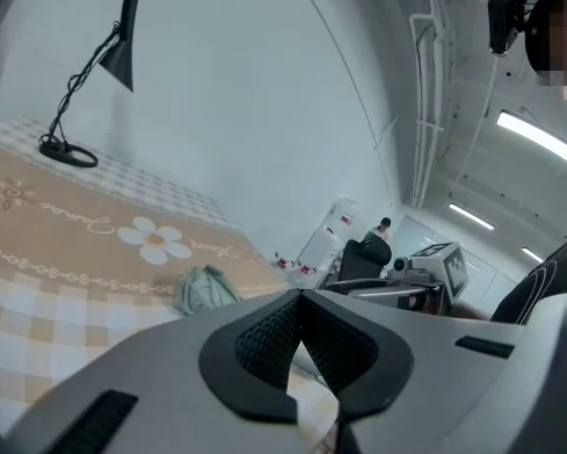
Input: Camera-to-point at (372, 108) range?
a: 2.4 m b: 1.4 m c: 4.2 m d: 0.8 m
Output: b
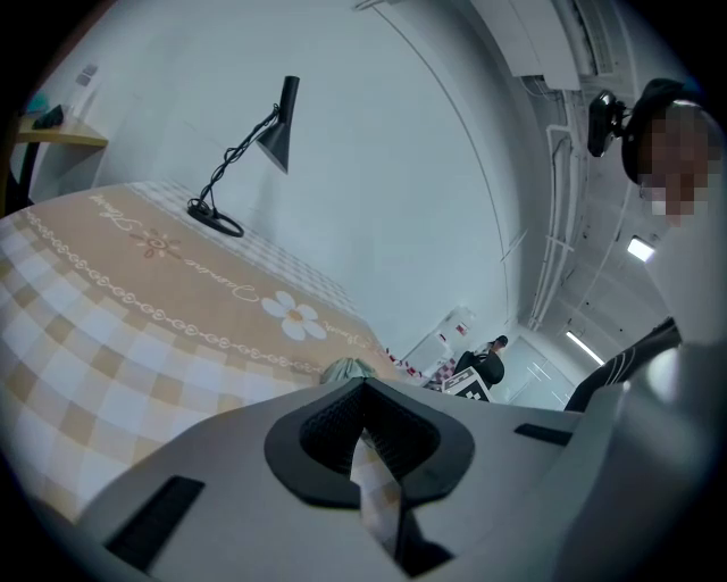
Input: Camera-to-point at (250, 300) range?
a: 0.6 m b: 0.3 m
Output: b
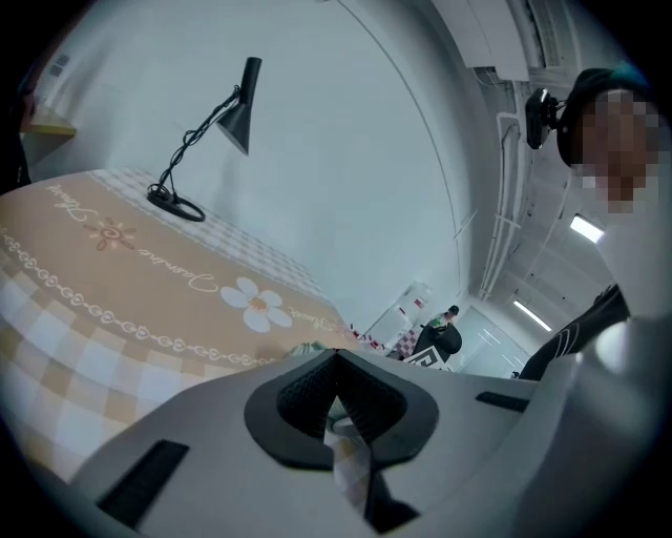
Input: Camera-to-point at (188, 296) range?
a: 0.4 m b: 0.2 m
Output: b
